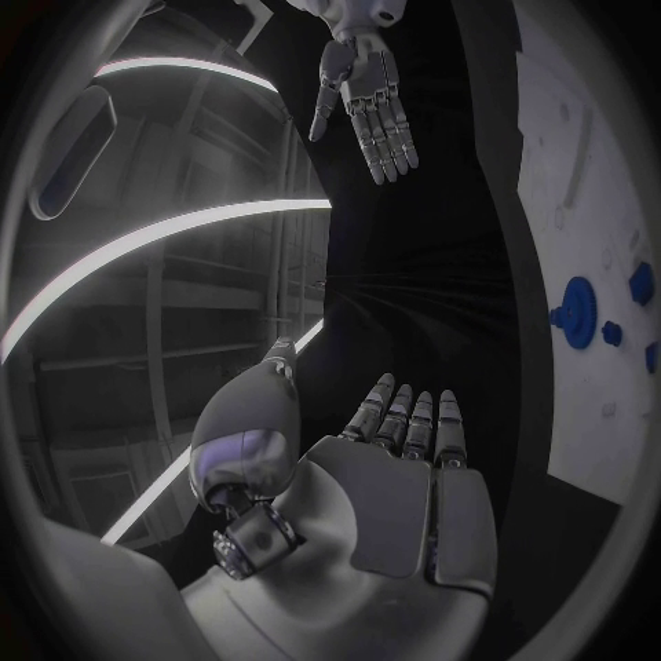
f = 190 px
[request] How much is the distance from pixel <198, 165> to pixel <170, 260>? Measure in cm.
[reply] My estimate is 111.4 centimetres.
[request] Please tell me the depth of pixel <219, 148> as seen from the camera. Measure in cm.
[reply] Approximately 184.9 centimetres.
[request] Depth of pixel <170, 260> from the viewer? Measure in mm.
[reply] Maybe 1581 millimetres.
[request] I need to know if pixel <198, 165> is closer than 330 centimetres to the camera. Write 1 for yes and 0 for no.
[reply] 1
